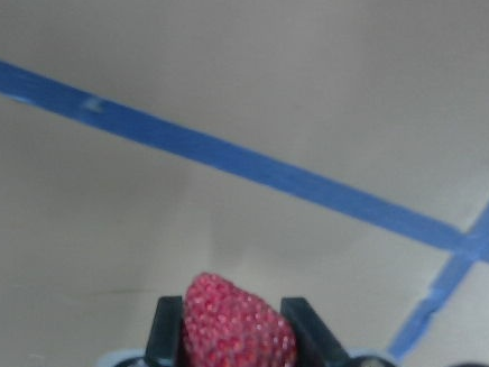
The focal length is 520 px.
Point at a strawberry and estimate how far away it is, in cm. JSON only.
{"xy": [239, 345], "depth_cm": 12.6}
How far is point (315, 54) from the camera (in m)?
0.158
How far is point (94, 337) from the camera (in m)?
0.202
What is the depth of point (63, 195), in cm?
17.5
